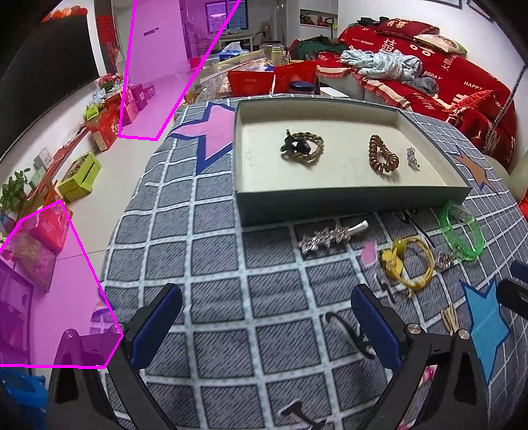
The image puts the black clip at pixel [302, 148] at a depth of 0.21 m.
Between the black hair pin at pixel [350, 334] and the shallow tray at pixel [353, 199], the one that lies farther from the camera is the shallow tray.
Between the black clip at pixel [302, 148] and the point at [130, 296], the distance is 0.22 m.
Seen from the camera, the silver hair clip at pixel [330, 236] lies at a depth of 0.16 m.
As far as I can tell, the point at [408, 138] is 0.27 m from the camera.
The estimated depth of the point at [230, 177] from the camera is 0.21 m.
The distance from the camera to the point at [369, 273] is 0.14 m.
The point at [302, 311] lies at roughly 0.13 m from the camera.
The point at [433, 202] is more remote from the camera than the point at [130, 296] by 0.04 m.
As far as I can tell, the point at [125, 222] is 0.18 m from the camera.
